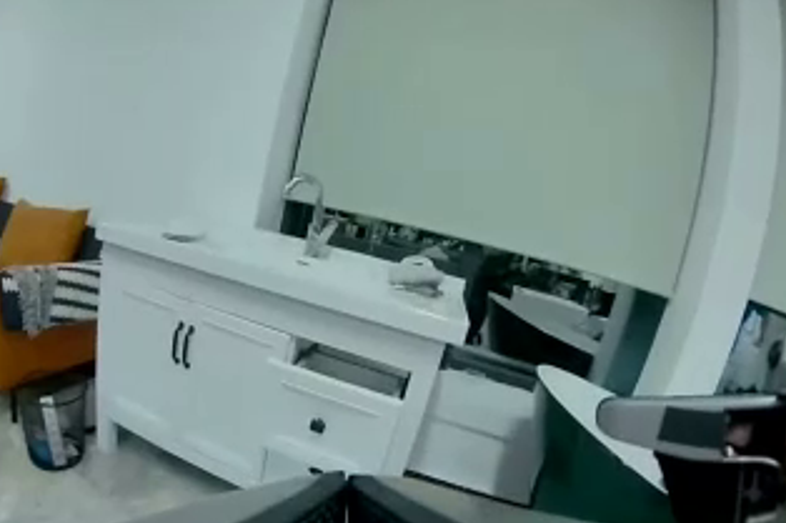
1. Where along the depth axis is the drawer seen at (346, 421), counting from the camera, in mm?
746 mm
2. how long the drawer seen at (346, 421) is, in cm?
26.1 cm
